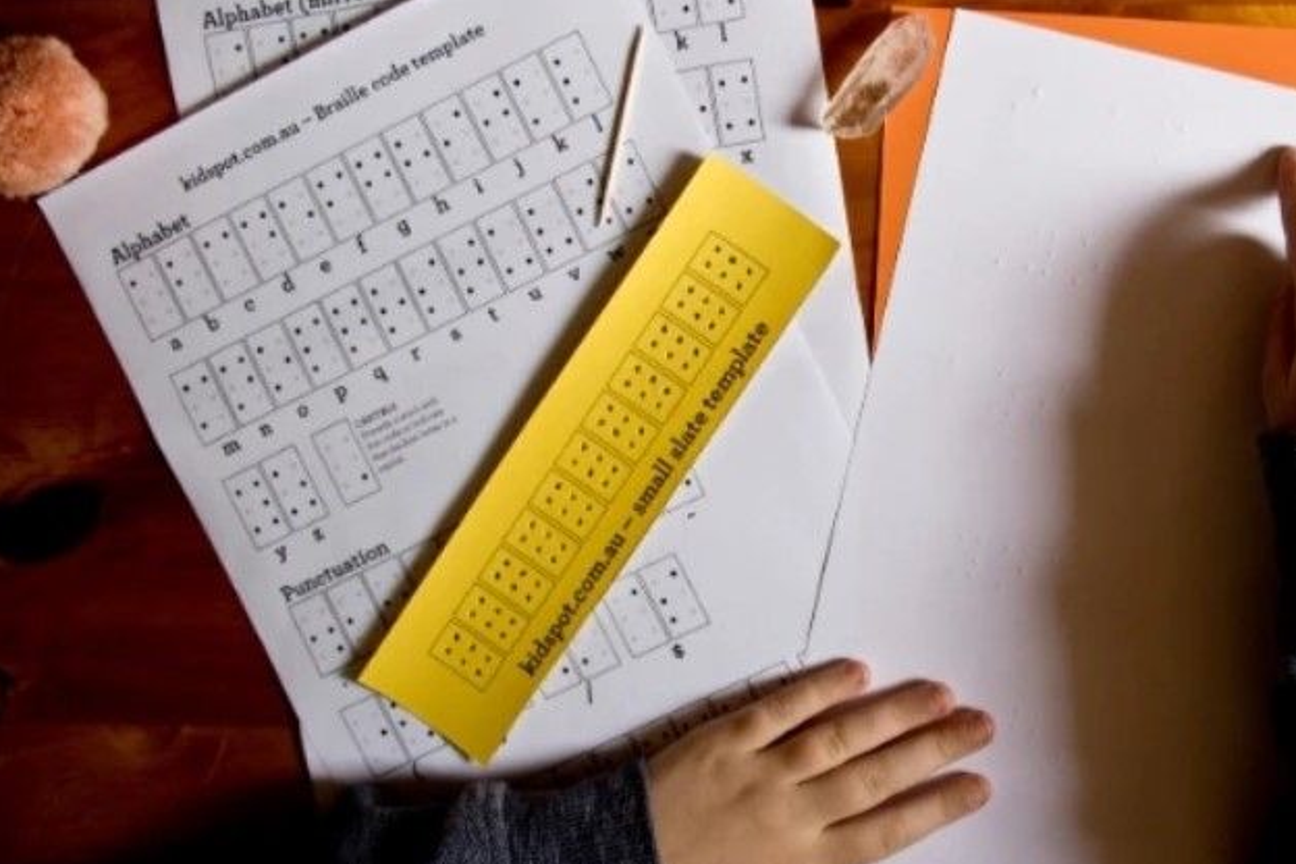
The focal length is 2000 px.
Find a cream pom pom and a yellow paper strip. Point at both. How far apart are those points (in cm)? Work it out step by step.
Cream pom pom: at (17, 115), depth ≈ 62.0 cm
Yellow paper strip: at (601, 457), depth ≈ 63.9 cm
Offset in the image plane ≈ 20.9 cm
Depth offset = 63.9 - 62.0 = 1.9 cm
Distance = √(offset in the image plane² + depth offset²) = √(20.9² + 1.9²) = 21.0 cm
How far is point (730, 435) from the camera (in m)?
0.640
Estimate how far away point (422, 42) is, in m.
0.639
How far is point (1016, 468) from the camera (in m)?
0.640
